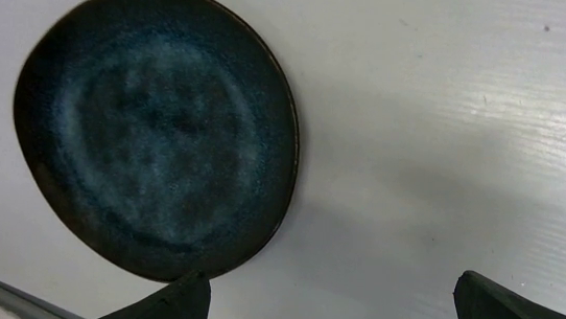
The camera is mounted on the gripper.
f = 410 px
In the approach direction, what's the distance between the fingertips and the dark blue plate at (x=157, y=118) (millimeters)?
Around 123 mm to go.
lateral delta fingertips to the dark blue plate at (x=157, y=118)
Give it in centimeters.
Approximately 10 cm to the left.
